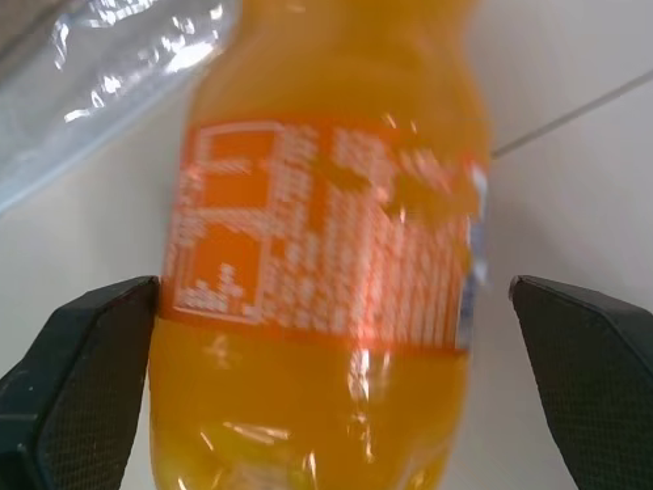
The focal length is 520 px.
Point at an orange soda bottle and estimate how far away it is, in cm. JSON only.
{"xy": [329, 253], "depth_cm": 7.6}
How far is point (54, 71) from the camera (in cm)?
14.3
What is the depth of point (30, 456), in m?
0.056
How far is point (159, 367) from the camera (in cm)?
8.9
